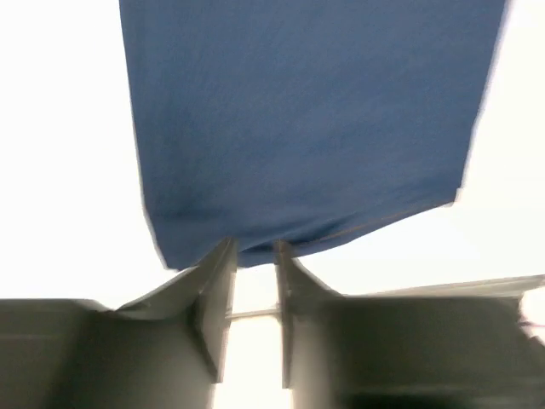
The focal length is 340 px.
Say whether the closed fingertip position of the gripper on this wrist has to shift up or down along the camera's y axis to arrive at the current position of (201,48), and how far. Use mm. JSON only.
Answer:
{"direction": "up", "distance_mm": 132}

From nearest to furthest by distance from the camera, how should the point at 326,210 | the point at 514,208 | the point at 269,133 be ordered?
1. the point at 269,133
2. the point at 326,210
3. the point at 514,208

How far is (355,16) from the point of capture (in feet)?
0.847

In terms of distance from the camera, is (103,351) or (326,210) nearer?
(103,351)

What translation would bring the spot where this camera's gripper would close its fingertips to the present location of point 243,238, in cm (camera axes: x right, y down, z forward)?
(-1.7, 1.2, 17.0)

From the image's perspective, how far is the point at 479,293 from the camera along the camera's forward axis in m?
0.534

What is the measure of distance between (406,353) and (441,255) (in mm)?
478

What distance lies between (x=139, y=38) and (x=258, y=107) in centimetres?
10.0

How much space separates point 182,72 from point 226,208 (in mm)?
119

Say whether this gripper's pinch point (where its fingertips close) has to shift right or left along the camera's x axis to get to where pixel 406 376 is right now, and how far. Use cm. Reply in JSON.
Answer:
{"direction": "right", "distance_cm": 2.1}

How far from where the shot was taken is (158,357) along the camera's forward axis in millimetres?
74

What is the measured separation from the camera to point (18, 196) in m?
0.266

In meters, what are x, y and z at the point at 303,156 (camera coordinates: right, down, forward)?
(0.035, -0.047, 0.309)

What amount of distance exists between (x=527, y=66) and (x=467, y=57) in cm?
8.4

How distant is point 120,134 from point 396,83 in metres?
0.239

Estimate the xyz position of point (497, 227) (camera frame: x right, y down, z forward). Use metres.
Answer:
(0.320, 0.027, 0.457)

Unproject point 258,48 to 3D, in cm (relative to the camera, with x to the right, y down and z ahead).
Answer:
(-0.6, -12.0, 25.3)

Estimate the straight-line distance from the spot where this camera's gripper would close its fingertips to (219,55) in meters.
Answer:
0.166

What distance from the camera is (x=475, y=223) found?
44.0 cm

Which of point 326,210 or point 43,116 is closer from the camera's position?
point 43,116

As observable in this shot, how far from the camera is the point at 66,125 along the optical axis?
250 mm

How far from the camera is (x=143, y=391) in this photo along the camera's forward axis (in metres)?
0.069

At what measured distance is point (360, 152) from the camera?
0.322 m

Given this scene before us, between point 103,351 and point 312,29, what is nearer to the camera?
point 103,351

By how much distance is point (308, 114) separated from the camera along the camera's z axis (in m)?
0.291

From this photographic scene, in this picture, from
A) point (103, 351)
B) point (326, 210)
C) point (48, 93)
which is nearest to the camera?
point (103, 351)

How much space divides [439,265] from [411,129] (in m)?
0.236
